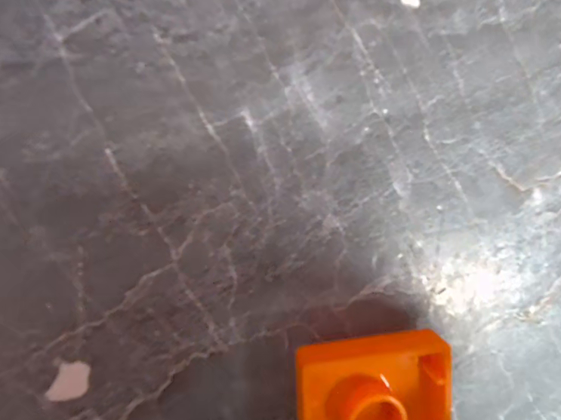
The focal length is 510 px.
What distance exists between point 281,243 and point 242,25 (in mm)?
43

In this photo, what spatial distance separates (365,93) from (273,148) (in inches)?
0.90

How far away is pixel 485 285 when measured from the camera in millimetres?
119

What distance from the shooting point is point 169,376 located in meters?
0.112

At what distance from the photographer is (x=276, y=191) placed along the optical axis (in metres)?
0.109

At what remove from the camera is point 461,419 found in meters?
0.123

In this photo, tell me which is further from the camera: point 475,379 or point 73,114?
point 475,379

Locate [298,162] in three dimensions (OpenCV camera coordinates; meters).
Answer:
(0.005, -0.010, 0.108)

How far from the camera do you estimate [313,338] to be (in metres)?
0.115

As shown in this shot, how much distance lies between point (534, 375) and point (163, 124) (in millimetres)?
106

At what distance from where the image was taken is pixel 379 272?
11.5 cm

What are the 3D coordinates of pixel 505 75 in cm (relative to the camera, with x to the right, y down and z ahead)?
(5.3, -2.9, 11.1)

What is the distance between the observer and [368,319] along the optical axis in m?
0.116

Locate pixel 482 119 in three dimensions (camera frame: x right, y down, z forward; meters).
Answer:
(0.047, -0.020, 0.112)

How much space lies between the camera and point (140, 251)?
10.7 cm

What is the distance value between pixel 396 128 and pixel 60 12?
69mm

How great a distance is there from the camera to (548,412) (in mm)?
126

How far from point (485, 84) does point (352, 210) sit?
4.1 centimetres

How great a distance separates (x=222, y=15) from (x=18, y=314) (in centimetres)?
6.7
